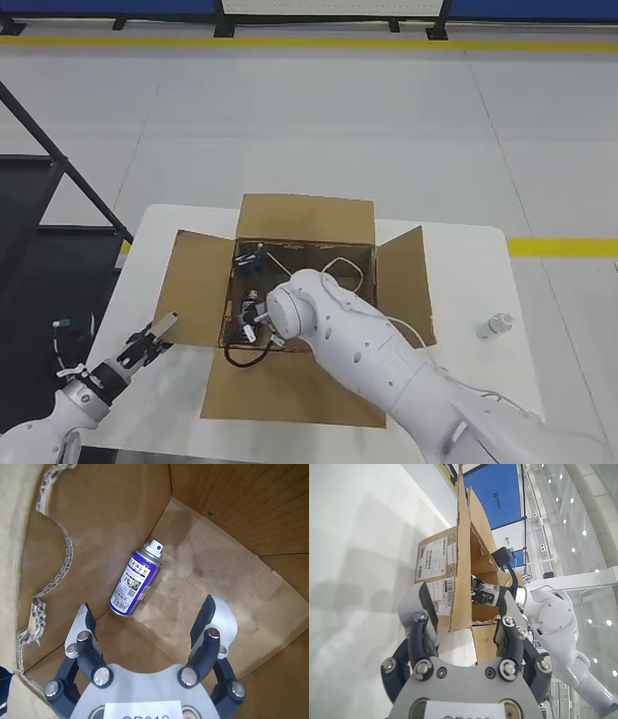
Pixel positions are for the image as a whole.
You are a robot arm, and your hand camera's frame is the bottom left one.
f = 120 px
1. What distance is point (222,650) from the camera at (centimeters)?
That's 7.4 centimeters.
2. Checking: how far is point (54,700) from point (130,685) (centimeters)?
4.7 centimeters
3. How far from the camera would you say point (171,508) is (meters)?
The camera is 0.166 meters from point (171,508).
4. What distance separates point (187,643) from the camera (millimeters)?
223 millimeters or so.
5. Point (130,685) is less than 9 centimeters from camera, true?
Yes.
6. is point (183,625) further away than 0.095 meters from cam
Yes.
